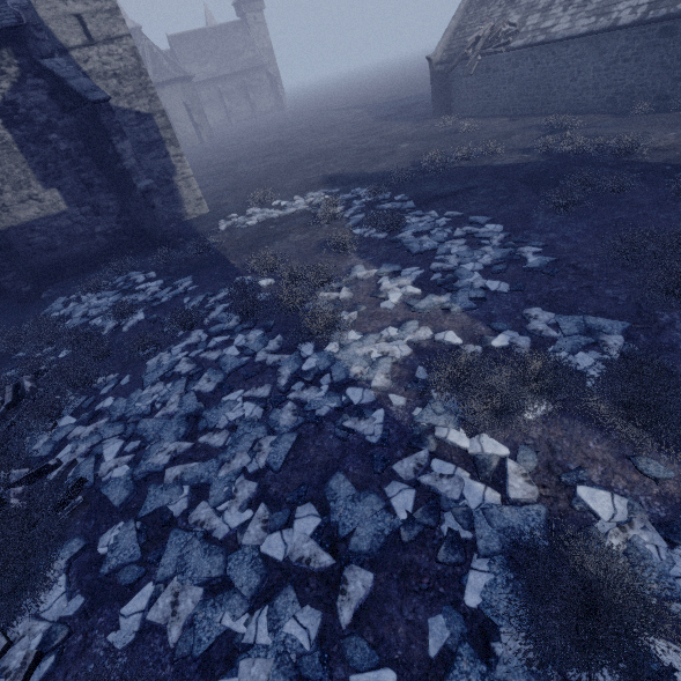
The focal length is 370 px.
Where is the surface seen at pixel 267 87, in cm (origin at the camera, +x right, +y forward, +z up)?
(-1232, 6400, 4300)

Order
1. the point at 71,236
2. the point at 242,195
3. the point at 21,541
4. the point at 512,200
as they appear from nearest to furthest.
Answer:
the point at 21,541 < the point at 512,200 < the point at 71,236 < the point at 242,195

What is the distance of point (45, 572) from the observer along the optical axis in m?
4.35

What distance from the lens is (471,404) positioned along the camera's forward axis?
183 inches

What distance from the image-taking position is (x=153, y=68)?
4562cm

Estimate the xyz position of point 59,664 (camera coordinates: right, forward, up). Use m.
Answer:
(-2.80, 3.69, -3.23)

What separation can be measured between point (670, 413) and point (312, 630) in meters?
4.48

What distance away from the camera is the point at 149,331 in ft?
27.8

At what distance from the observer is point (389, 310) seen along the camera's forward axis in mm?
7380

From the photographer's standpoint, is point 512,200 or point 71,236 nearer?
point 512,200

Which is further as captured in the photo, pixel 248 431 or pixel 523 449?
pixel 248 431

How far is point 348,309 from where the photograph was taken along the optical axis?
7112mm

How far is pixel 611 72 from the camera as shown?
15.0 metres

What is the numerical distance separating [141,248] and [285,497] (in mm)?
13779

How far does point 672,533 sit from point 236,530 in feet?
14.4

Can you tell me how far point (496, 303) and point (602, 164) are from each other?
7917mm

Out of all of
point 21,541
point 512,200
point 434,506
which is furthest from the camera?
point 512,200

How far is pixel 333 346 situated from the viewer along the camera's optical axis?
6710mm

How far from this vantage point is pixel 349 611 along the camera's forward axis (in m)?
3.37

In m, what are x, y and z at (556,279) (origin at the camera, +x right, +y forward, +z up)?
(4.07, 6.89, 1.15)

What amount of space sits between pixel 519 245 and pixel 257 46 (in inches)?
2876

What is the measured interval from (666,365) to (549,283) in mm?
2655

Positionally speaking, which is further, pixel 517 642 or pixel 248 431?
pixel 248 431
